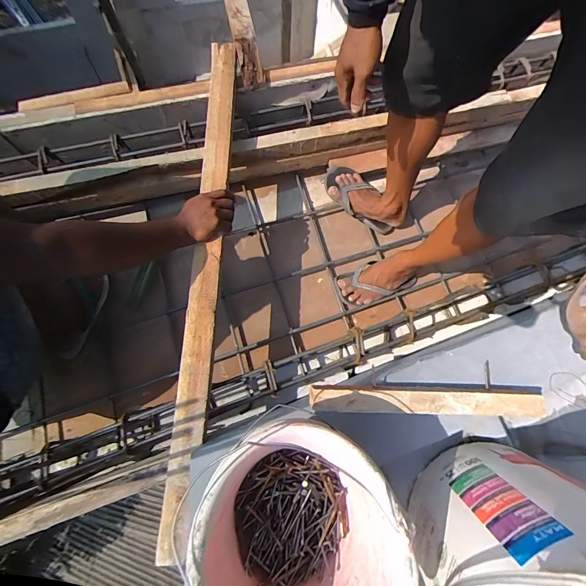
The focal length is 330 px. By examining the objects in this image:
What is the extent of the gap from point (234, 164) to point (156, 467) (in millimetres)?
713

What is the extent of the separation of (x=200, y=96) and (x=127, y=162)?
10.05 inches

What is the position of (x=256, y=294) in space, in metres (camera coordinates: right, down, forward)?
(-0.097, 0.004, 0.886)

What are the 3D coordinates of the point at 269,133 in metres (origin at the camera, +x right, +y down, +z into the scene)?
(-0.061, -0.418, 0.858)

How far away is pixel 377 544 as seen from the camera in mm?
379

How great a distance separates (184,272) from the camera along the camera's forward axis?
871 mm

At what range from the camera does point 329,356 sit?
861 mm

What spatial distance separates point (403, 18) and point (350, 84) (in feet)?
0.386

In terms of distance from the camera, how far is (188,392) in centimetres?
60.7

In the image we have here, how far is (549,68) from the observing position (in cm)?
96.7

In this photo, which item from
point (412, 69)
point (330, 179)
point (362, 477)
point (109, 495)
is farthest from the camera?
point (330, 179)

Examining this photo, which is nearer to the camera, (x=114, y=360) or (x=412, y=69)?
(x=412, y=69)

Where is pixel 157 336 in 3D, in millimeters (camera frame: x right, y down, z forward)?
(-362, 117, 881)

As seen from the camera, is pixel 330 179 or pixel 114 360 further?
pixel 330 179

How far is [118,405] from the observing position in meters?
0.792

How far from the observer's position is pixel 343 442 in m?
0.359

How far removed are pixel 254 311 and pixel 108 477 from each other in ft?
1.543

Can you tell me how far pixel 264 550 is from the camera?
1.415 ft

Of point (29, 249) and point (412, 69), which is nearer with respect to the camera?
point (29, 249)

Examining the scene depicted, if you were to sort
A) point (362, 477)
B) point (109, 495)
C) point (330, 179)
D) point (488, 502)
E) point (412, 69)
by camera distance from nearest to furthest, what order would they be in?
1. point (362, 477)
2. point (488, 502)
3. point (412, 69)
4. point (109, 495)
5. point (330, 179)

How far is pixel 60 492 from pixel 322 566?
1.588 ft

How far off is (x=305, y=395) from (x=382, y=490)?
1.659 feet

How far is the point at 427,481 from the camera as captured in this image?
21.34 inches
